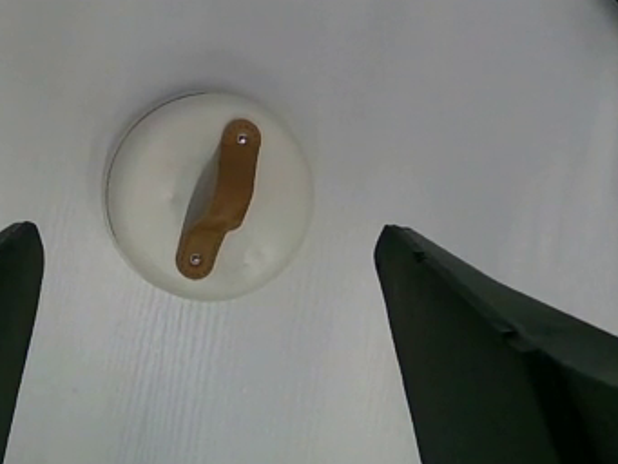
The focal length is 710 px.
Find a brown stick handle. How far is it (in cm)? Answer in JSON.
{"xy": [218, 198], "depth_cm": 33.7}
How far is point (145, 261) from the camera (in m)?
0.35
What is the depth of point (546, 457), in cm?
7.7
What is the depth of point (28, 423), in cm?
36.0
